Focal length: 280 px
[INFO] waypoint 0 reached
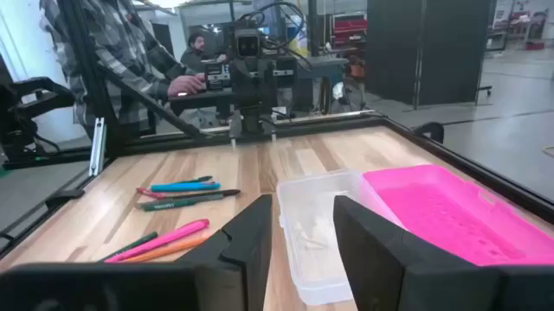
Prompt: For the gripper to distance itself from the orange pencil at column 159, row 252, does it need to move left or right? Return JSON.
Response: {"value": "right"}

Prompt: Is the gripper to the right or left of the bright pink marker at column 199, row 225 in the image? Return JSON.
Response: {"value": "right"}

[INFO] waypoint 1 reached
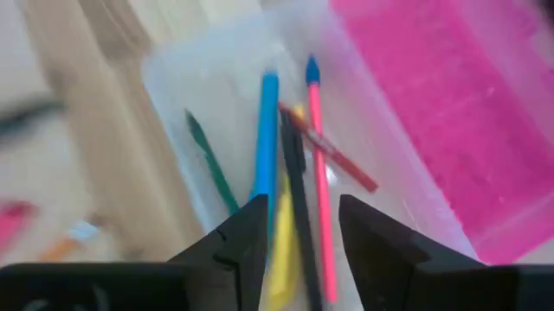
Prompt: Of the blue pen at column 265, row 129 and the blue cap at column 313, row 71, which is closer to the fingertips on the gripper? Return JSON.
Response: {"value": "blue pen"}

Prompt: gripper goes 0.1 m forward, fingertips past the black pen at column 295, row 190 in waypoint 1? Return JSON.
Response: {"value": true}

